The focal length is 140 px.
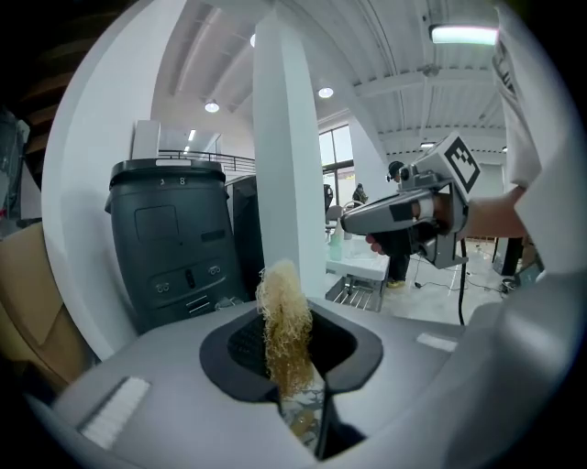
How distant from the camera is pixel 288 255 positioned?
21.81 inches

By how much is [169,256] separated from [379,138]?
442.6 cm

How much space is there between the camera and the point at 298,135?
1.522 feet

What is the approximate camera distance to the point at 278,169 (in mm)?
507

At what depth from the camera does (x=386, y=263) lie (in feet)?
2.031

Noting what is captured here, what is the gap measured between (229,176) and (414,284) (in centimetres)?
614.3

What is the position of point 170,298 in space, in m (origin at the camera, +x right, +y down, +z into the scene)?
(-0.471, 0.261, 0.416)

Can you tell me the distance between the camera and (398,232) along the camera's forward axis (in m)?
0.152

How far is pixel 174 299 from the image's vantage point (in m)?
0.429

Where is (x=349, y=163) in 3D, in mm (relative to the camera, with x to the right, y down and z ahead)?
(2299, -2626, 4706)

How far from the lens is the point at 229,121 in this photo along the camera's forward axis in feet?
12.598

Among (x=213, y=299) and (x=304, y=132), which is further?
(x=213, y=299)

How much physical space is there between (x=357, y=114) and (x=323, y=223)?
2462mm

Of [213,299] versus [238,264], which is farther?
[238,264]

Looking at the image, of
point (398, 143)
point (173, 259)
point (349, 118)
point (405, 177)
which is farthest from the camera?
point (349, 118)

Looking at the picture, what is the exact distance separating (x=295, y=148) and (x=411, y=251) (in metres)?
0.472

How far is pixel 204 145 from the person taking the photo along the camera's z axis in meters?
4.207
